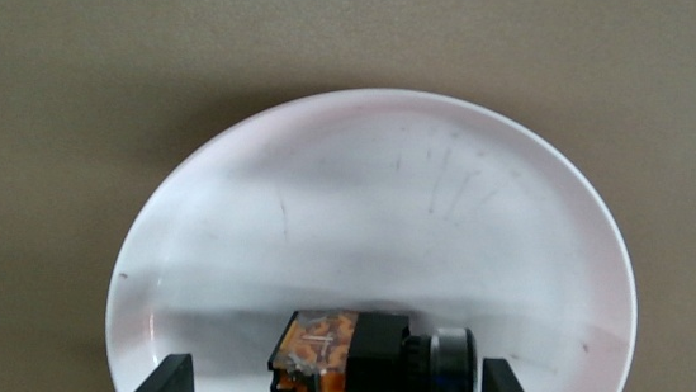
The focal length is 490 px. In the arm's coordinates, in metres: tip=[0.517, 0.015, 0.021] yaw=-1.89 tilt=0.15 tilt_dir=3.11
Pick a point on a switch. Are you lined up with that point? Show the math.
Switch: at (365, 387)
Where the gripper would land: (342, 369)
Error right in the picture ≈ 0.008 m
Error up in the picture ≈ -0.001 m
Picture right, in the arm's axes = (cos(yaw), sin(yaw)) = (cos(-1.89), sin(-1.89)) = (-0.314, -0.949)
Picture up, in the arm's axes = (-sin(yaw), cos(yaw)) = (0.949, -0.314)
Move = error right · picture right + error up · picture up = 0.008 · (-0.314, -0.949) + (-0.001) · (0.949, -0.314) = (-0.003, -0.007) m
New position = tip + move = (0.517, 0.015) + (-0.003, -0.007) = (0.514, 0.008) m
Distance to move = √((-0.003)² + (-0.007)²) = 0.008 m
Lined up (within 0.02 m)? 0.008 < 0.02, so yes
